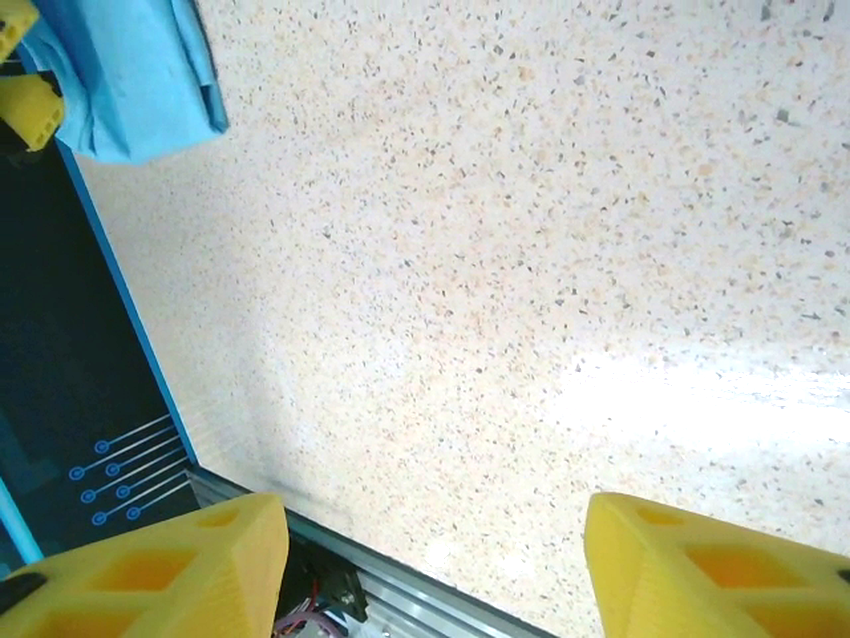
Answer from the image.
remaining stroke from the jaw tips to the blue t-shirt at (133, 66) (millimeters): 365
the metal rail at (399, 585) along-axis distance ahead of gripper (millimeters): 238
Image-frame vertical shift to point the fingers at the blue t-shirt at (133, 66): up
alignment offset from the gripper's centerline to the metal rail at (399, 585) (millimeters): 27 left; 335 down
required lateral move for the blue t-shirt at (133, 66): left
